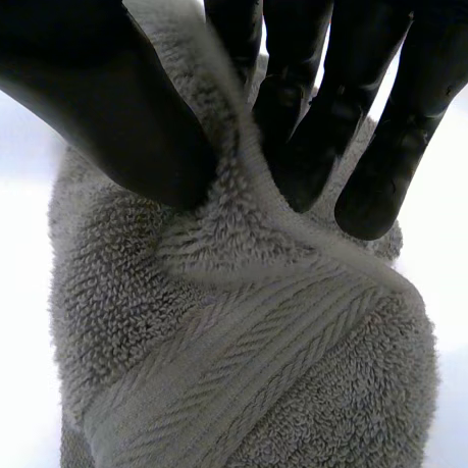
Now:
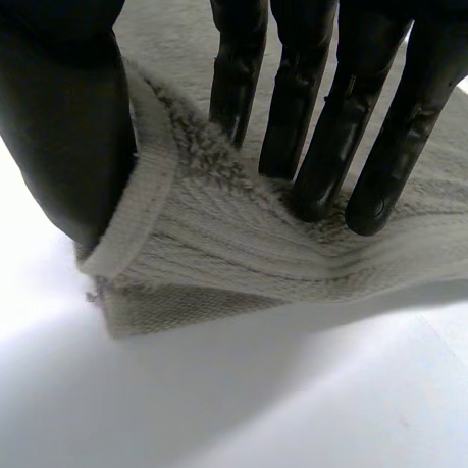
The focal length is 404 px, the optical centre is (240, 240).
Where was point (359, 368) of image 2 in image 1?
out of view
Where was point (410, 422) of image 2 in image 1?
out of view
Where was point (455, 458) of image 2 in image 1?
out of view
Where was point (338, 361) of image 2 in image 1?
out of view
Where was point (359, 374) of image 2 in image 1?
out of view
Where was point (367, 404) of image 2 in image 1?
out of view
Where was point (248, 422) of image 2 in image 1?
out of view
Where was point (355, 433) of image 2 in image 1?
out of view
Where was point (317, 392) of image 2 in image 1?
out of view
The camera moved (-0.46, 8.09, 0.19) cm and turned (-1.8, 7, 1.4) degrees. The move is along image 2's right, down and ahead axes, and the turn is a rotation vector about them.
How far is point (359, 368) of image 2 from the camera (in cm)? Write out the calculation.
In image 1: out of view, so can't triangulate
Depth by eye ≈ 14.2 cm
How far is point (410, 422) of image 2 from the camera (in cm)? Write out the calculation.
In image 1: out of view, so can't triangulate
Depth by eye ≈ 13.6 cm
